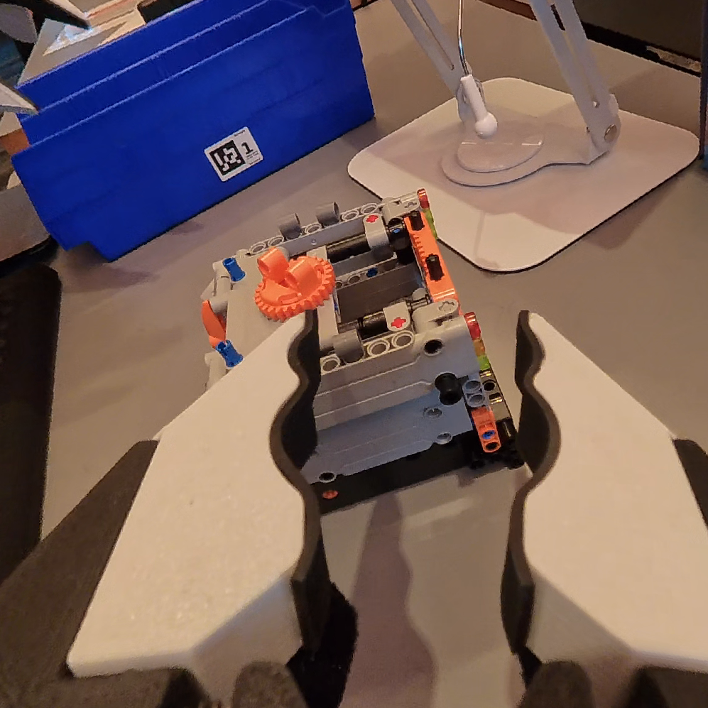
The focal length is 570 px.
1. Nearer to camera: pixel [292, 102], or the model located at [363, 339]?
The model located at [363, 339].
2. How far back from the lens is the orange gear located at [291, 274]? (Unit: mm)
Roughly 195 millimetres.
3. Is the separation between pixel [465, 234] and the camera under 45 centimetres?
Yes.
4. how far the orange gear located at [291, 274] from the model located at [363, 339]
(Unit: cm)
Roughly 3.4 centimetres.
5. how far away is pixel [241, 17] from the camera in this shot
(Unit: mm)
Roughly 628 millimetres.
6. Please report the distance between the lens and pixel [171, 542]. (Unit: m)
Roughly 0.076 metres.
